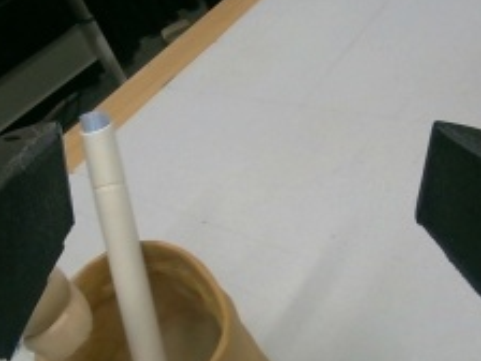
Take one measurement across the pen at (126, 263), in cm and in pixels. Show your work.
True size: about 1.2 cm
Edge pixels: (109, 268), (143, 260)
Size in pixels = sqrt((143 - 109)^2 + (268 - 260)^2) = 35 px
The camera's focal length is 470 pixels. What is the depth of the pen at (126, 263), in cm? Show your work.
Distance = focal length * true size / size in pixels = 470 * 1.2 / 35 = 16.1 cm
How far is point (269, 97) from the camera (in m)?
0.368
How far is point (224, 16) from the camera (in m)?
0.561
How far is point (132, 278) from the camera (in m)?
0.168
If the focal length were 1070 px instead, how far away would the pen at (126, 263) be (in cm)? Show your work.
Distance = focal length * true size / size in pixels = 1070 * 1.2 / 35 = 36.7 cm
